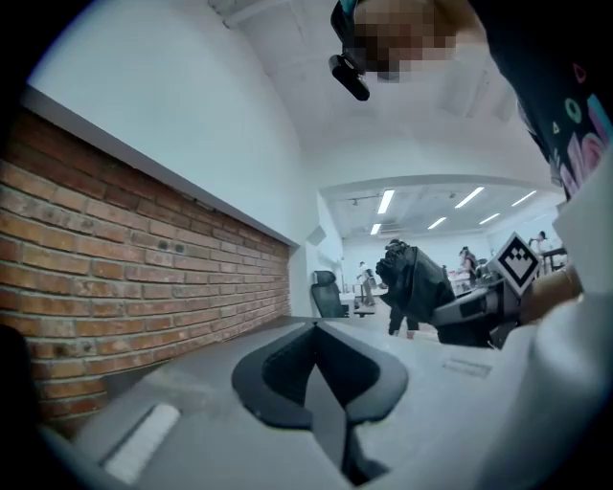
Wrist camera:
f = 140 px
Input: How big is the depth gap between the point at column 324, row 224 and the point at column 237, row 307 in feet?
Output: 3.5
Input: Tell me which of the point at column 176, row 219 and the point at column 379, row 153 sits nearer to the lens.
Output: point at column 176, row 219
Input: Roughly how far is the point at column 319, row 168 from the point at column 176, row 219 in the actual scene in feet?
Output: 5.7
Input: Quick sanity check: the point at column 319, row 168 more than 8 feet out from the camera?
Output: No.
